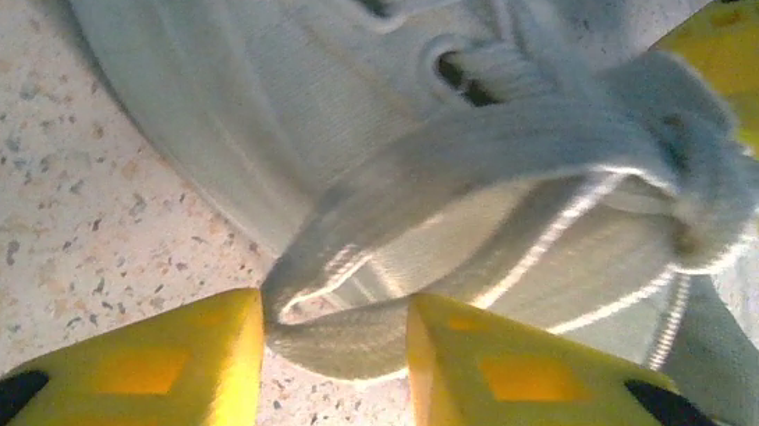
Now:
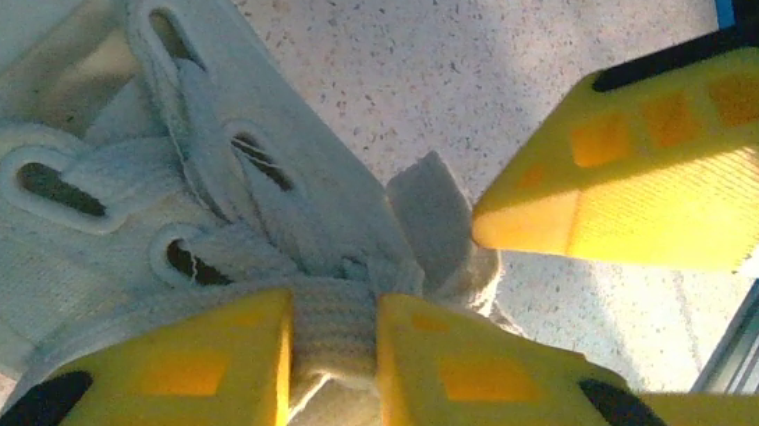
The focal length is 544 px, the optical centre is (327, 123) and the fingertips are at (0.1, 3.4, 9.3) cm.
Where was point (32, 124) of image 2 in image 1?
out of view
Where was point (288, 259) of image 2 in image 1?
[553, 89]
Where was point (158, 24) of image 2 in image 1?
out of view
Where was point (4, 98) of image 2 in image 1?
out of view
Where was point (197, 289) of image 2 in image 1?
[461, 103]
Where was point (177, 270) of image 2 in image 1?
[444, 80]
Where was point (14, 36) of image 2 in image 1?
out of view
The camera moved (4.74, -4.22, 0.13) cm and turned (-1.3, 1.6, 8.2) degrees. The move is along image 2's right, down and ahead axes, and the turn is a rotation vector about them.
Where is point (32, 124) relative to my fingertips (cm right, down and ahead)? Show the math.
Match in image 1: out of view, so can't triangulate
Estimated depth ≈ 9.8 cm
Right of the camera = (x - centre x) · depth / focal length = (32 - 327) · 9.8 / 544 = -5.3 cm
Down from the camera = (y - centre y) · depth / focal length = (124 - 123) · 9.8 / 544 = 0.0 cm
Offset = (right, down, depth) - fingertips = (-5.3, 0.0, 9.8) - (0.1, 3.4, 9.3) = (-5.4, -3.4, 0.5) cm
Would the fingertips close on that exact spot? no
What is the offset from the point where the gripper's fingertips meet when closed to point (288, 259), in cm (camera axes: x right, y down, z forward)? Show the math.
Match in image 1: (553, 89)
Lens distortion: small
Without the rotation = (553, 89) rotated by (1.3, -1.6, -8.2) degrees = (528, 47)
Shift in x = 528 - 288 = 240 px
Pixels from centre = 528 - 327 = 201 px
Depth = (focal length · move right - pixels from centre · move ahead) / shift = (544 · 4.74 - 201 · 0.13) / 240 = (2578.56 - 26.13) / 240 = 2552.43 / 240 = 10.6 cm
Right of the camera = (x - centre x) · depth / focal length = (288 - 327) · 10.6 / 544 = -0.8 cm
Down from the camera = (y - centre y) · depth / focal length = (259 - 123) · 10.6 / 544 = 2.6 cm
Offset = (right, down, depth) - fingertips = (-0.8, 2.6, 10.6) - (0.1, 3.4, 9.3) = (-0.9, -0.8, 1.3) cm
Would the fingertips close on that exact spot? maybe
